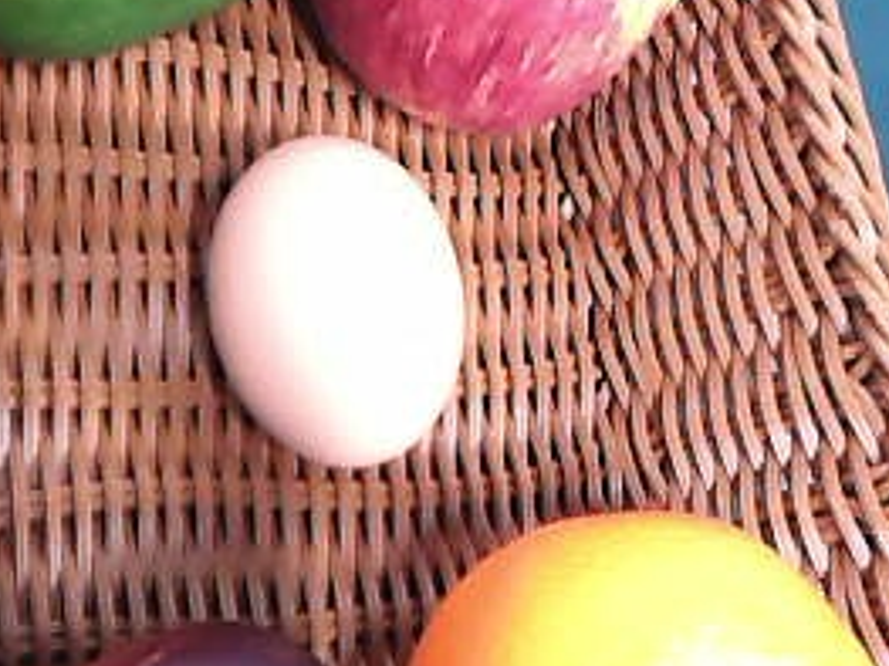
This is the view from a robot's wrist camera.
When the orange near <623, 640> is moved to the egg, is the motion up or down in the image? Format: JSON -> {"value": "up"}
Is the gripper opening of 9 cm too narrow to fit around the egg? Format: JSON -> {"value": false}
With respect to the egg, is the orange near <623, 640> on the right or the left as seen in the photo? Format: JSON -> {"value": "right"}
